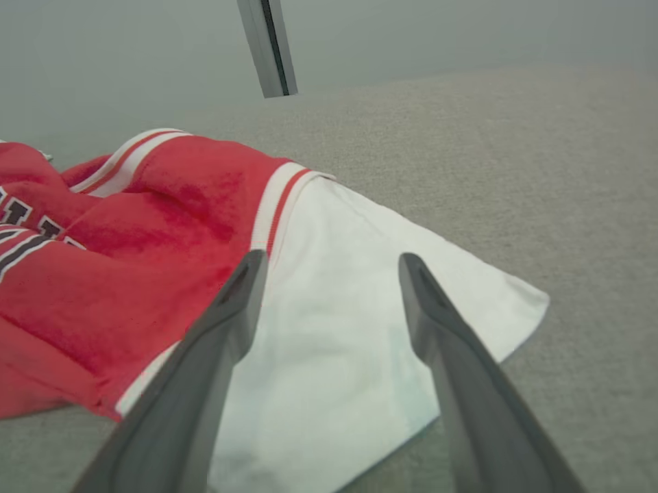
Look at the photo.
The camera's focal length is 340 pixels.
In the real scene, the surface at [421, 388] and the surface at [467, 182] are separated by 12 cm, point to point.
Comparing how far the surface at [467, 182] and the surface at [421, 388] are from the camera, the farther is the surface at [467, 182].
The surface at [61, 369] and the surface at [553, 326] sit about 19 cm from each other.
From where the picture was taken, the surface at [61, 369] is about 13 cm away.
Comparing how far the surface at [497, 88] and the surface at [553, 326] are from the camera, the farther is the surface at [497, 88].
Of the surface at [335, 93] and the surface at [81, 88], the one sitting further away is the surface at [81, 88].
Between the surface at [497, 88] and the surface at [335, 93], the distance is 14 cm.
